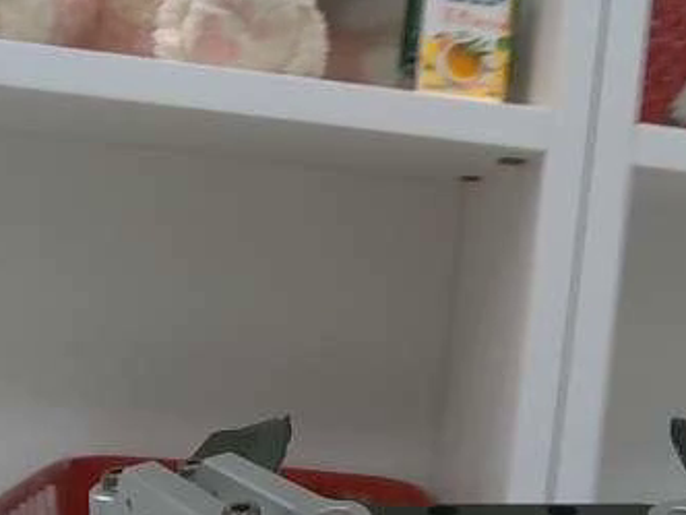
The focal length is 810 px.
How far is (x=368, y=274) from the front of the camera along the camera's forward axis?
22.65 inches

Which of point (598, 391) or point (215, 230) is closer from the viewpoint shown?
point (598, 391)

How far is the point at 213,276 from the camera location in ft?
1.89

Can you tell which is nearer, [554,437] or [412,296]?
[554,437]

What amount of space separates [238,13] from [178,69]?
0.138 ft

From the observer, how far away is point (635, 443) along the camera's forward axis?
0.58 metres

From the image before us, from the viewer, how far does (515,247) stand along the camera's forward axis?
0.38 meters

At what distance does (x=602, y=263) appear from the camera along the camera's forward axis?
335 mm

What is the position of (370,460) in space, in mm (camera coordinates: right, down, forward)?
(21, 144, 580)

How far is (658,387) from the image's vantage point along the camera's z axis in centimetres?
57.8

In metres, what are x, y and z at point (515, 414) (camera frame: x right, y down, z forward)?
(0.074, 0.068, 0.343)

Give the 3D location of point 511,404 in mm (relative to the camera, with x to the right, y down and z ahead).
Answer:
(75, 65, 354)

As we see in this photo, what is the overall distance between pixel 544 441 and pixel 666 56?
0.28 metres

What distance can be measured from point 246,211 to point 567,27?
0.976ft

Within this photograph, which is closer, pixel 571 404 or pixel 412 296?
pixel 571 404

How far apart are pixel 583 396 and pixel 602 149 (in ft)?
0.34

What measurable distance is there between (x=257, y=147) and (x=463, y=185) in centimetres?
16.9

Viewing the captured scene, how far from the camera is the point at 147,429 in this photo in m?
0.58

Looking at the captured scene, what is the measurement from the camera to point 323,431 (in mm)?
580

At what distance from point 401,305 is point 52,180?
0.827ft

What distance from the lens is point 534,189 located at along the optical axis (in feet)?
1.15
